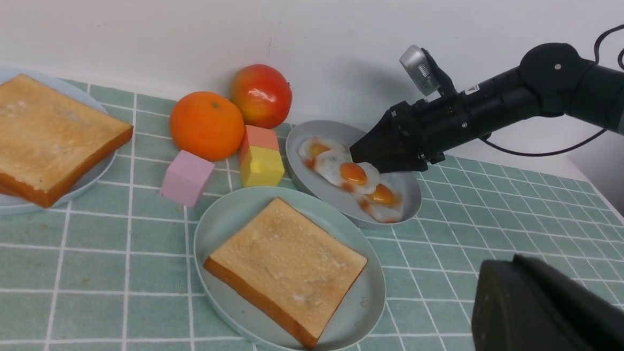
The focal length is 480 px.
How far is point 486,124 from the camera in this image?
1.677 feet

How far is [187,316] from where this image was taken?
1.307ft

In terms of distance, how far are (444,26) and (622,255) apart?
21.06 inches

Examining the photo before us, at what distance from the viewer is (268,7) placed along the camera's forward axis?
0.555 m

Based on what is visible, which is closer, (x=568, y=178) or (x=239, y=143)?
(x=239, y=143)

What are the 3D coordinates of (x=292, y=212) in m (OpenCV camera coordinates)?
(-0.019, 0.036, 0.477)

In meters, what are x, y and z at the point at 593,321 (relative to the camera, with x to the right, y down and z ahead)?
(0.051, 0.027, 0.087)

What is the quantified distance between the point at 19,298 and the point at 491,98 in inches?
18.12

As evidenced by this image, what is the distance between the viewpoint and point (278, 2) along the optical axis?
21.76 inches

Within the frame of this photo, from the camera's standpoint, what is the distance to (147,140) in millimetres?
548

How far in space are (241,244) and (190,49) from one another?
0.256 meters

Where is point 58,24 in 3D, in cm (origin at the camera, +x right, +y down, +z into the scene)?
(-26.4, -15.8, 51.2)

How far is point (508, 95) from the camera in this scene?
496 mm

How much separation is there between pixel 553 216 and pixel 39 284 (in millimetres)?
784

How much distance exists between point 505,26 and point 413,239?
318mm

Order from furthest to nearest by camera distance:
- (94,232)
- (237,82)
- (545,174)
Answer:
1. (545,174)
2. (237,82)
3. (94,232)

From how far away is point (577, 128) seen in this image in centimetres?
86.7

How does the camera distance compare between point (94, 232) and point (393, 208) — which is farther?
point (393, 208)

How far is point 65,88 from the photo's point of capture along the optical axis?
0.517 meters

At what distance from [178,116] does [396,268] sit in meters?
0.297

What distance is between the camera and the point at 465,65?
0.684m

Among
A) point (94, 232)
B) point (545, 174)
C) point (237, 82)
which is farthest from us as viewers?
point (545, 174)

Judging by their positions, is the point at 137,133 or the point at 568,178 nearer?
the point at 137,133
